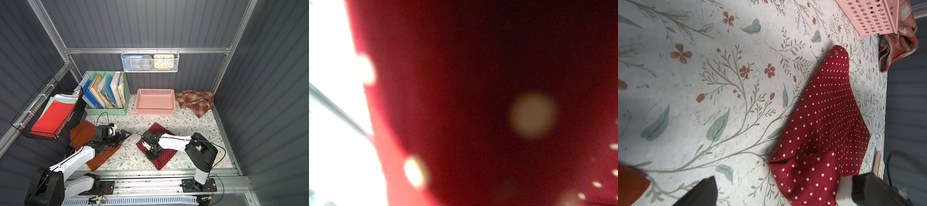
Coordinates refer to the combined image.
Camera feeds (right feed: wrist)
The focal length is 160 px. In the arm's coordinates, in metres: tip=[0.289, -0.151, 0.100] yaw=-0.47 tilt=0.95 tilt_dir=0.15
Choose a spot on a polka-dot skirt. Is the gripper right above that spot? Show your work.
Polka-dot skirt: pixel (822, 120)
Going straight down, the gripper lands at: (721, 153)
Error right in the image ≈ 0.163 m
Error up in the image ≈ 0.014 m
Image right, in the arm's axes = (cos(yaw), sin(yaw)) = (cos(-0.47), sin(-0.47)) = (0.892, -0.453)
Image up, in the arm's axes = (-sin(yaw), cos(yaw)) = (0.453, 0.892)
Move = error right × image right + error up × image up = 0.163 × (0.892, -0.453) + 0.014 × (0.453, 0.892) = (0.152, -0.061) m
Goal = tip + move = (0.289, -0.151) + (0.152, -0.061) = (0.441, -0.212) m
Length of the move = √(0.152² + (-0.061)²) = 0.164 m
Lined up (within 0.02 m)? 0.164 ≥ 0.02, so no
